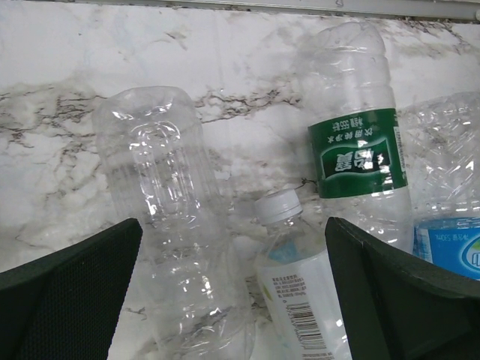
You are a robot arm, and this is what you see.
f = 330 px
Query: Counting pixel rows from the top of the image, which of the green label at pixel (356,144) or the white cap at pixel (277,206) has the lower row index?
A. the white cap
B. the green label
Result: B
Query: If you subtract the horizontal image position of the white cap at pixel (277,206) from that of the green label at pixel (356,144), measured from the left edge, is the result positive?
A. yes
B. no
Result: A
Query: Would it be a mistake to say the white cap at pixel (277,206) is bigger than the green label at pixel (356,144)?
A. no
B. yes
Result: B
Query: If the white cap at pixel (277,206) were pulled directly toward the green label at pixel (356,144), would it move to the left or right in the image?
A. right
B. left
Result: A
